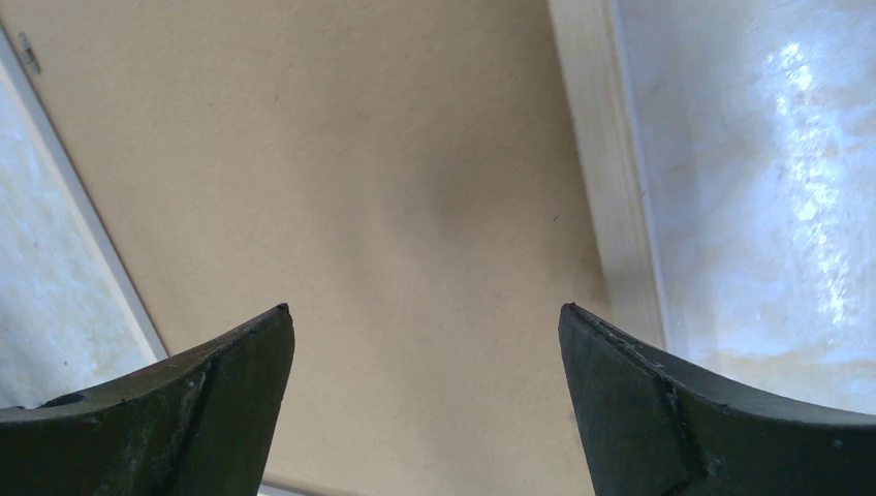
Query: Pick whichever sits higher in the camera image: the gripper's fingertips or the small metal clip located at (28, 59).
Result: the small metal clip located at (28, 59)
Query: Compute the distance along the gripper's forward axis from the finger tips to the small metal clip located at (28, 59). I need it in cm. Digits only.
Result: 19.1
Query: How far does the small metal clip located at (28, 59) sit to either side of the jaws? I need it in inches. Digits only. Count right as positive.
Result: -9.9
